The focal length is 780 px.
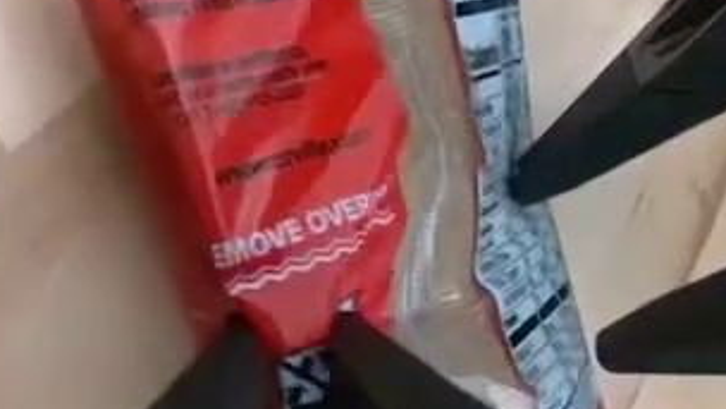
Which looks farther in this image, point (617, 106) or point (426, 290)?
point (617, 106)

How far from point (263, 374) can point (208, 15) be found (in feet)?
0.143

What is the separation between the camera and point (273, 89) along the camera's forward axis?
0.099m

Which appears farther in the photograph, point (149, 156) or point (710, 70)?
point (710, 70)

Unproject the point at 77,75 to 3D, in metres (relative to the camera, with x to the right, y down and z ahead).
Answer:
(-0.040, -0.018, 0.103)

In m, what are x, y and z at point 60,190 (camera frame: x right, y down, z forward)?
(-0.041, -0.002, 0.099)

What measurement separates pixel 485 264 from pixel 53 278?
7.5 centimetres

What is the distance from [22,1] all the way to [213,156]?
3.6 centimetres

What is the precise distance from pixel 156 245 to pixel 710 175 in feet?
0.596

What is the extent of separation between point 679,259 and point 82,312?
169 mm

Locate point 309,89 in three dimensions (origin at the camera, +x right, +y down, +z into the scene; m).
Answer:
(-0.007, -0.015, 0.103)

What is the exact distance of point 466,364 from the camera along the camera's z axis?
0.131 meters

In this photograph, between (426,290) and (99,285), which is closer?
(99,285)

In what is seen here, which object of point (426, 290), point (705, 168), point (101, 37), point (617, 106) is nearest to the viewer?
point (101, 37)

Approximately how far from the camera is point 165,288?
0.110m

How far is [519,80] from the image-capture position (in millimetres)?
155

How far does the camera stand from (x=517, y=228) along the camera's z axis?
0.152 m

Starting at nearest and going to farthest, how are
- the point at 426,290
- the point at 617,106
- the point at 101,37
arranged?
the point at 101,37, the point at 426,290, the point at 617,106

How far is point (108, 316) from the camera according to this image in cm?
10.3

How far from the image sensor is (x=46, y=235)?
97 mm

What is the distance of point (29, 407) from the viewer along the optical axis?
0.307 feet

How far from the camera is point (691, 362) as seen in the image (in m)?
0.150

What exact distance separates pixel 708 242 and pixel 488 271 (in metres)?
0.117
